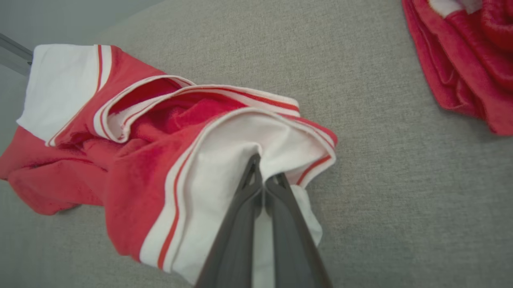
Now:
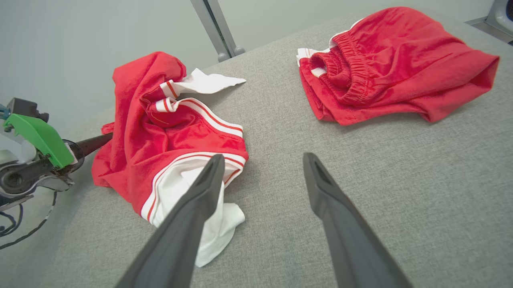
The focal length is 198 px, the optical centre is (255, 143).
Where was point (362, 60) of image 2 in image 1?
out of view
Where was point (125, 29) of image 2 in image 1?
out of view
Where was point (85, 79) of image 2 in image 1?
out of view
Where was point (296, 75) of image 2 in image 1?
[394, 3]
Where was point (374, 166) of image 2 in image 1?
out of view
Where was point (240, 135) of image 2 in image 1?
[295, 116]
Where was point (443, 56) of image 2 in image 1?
out of view
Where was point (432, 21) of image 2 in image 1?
out of view
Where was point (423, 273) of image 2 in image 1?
out of view
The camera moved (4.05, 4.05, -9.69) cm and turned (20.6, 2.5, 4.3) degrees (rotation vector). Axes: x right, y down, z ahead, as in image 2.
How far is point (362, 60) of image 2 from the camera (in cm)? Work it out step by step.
Match in image 1: out of view, so can't triangulate
Depth ≈ 21.2 cm
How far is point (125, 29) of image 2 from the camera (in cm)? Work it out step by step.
Match in image 1: out of view, so can't triangulate
Depth ≈ 66.1 cm
